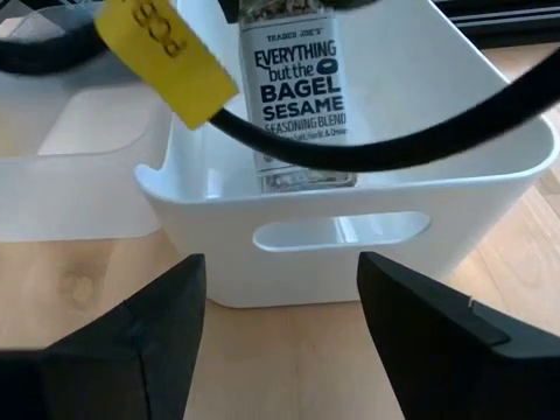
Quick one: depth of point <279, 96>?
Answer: 6.5 in
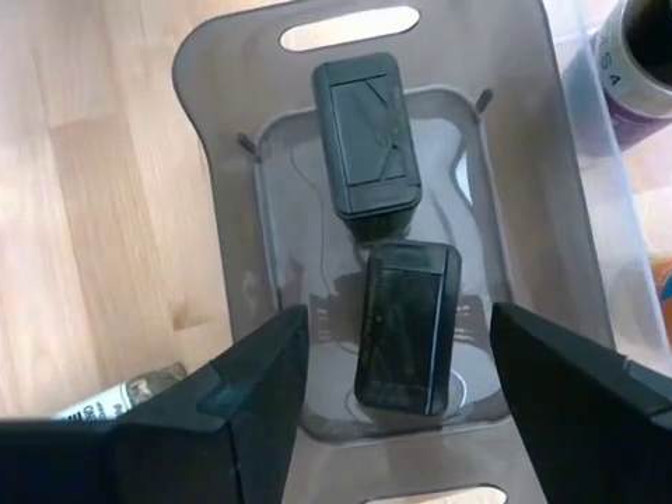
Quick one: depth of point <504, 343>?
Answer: 3.8 in
